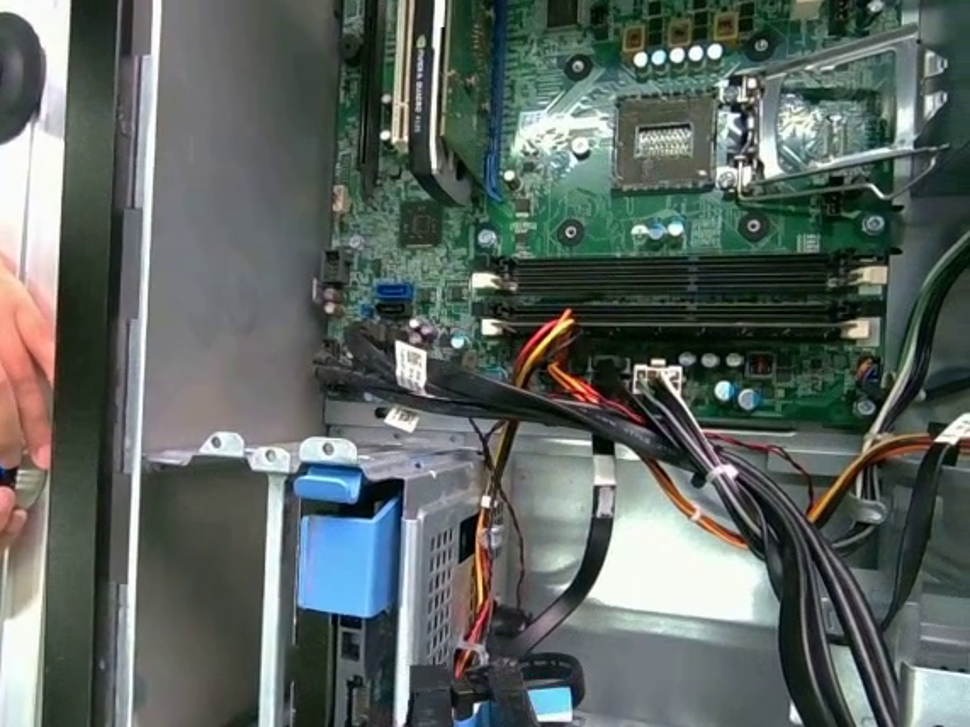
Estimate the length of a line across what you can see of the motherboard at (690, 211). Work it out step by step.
Actual size ≈ 24.1 cm
Edges: (333, 206), (895, 214)
Apparent size = sqrt((895 - 333)^2 + (214 - 206)^2) = 562 px
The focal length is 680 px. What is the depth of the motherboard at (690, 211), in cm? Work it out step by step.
Distance from the camera = focal length * actual size / apparent size = 680 * 24.1 / 562 = 29.2 cm
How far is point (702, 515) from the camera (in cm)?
28.0
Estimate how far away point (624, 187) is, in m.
0.292
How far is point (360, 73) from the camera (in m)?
0.331
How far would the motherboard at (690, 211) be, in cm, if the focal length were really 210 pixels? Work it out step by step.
Distance from the camera = focal length * actual size / apparent size = 210 * 24.1 / 562 = 9.0 cm
